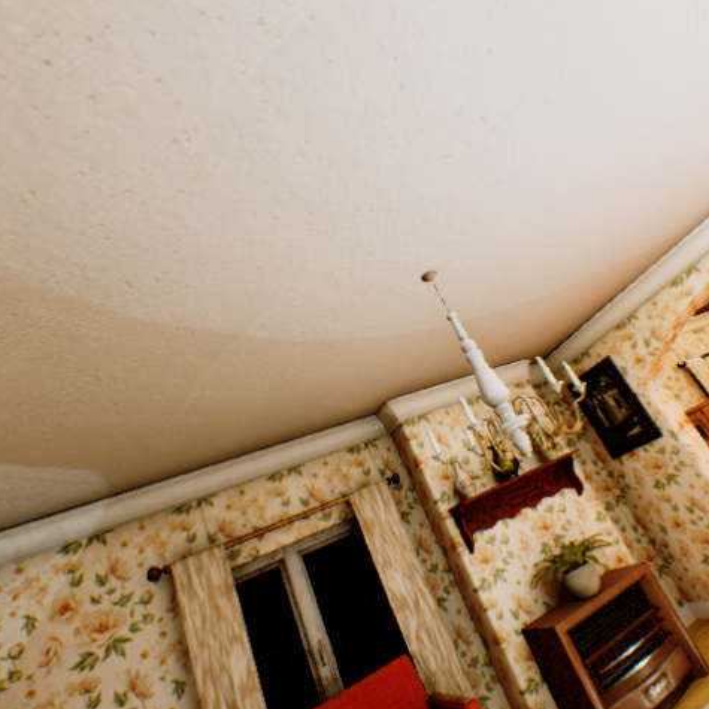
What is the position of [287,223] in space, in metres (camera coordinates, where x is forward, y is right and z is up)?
(2.05, -0.28, 0.56)

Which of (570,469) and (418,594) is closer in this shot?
(418,594)

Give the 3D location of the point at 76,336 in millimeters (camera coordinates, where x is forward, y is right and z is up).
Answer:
(2215, -1196, 86)

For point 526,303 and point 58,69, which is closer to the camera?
point 58,69

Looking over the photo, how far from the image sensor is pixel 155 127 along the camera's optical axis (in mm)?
1476

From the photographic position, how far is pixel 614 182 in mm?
2756

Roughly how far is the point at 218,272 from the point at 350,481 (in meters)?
3.12

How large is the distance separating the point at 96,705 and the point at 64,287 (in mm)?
3200

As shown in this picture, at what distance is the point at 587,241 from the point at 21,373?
3498mm

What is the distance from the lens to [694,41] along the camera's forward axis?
76.1 inches

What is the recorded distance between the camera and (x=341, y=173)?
1904 millimetres

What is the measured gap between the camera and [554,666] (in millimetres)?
3824

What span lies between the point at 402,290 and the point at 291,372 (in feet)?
3.28

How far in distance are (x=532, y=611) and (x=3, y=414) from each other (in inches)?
166

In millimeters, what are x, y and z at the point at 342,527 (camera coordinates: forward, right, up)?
(4623, -86, -1620)

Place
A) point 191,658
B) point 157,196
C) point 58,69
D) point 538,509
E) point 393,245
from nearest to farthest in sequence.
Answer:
point 58,69
point 157,196
point 393,245
point 191,658
point 538,509

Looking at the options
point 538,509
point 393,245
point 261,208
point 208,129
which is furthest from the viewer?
point 538,509

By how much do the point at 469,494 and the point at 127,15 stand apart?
4.22 metres

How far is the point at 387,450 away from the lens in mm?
5045

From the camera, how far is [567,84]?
190 cm

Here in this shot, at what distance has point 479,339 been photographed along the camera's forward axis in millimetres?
4344

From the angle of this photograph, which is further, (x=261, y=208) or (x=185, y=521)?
(x=185, y=521)

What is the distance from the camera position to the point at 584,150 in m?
2.35
